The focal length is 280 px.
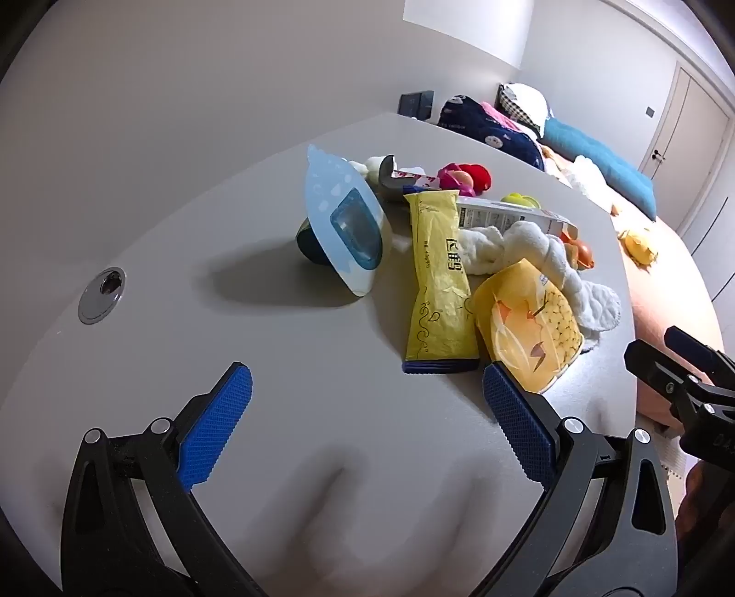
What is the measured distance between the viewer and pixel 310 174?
0.528 ft

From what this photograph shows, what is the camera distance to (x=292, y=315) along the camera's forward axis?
188 millimetres

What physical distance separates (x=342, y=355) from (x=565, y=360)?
156 millimetres

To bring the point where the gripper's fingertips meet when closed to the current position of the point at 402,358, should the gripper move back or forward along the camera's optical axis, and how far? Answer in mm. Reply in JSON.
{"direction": "forward", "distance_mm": 46}

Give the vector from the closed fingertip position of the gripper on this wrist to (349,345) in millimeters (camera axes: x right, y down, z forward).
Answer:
(-12, -1, 48)

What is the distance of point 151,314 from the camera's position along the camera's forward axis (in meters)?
0.17

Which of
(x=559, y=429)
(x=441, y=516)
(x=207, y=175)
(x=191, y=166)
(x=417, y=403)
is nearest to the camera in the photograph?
(x=559, y=429)

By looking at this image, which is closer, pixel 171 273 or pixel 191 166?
pixel 171 273

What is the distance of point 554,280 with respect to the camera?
0.19 metres

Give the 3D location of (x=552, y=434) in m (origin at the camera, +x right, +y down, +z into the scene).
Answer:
(0.052, 0.040, 0.060)

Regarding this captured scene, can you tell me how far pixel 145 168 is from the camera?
0.629 ft

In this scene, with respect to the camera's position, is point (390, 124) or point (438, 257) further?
point (390, 124)

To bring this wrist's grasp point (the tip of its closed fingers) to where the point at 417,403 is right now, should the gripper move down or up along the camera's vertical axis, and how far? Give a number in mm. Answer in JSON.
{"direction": "down", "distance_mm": 31}

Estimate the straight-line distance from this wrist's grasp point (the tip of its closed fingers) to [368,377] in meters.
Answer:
0.04

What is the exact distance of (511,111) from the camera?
56.10 inches

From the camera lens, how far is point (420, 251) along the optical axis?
0.19m

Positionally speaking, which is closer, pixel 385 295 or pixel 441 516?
pixel 441 516

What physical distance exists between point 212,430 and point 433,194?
21.2cm

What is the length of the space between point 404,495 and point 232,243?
23.2 centimetres

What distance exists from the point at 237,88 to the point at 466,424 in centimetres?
37.7

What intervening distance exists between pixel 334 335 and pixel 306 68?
13.77 inches

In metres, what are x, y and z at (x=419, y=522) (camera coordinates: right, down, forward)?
(0.027, 0.123, 0.113)

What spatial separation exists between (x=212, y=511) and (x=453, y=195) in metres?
0.27

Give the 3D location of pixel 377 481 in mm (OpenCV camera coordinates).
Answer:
(4, 101, 127)

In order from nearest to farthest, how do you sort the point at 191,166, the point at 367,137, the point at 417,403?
the point at 417,403
the point at 191,166
the point at 367,137

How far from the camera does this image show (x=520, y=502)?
118 mm

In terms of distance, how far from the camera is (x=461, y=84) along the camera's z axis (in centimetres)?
76.9
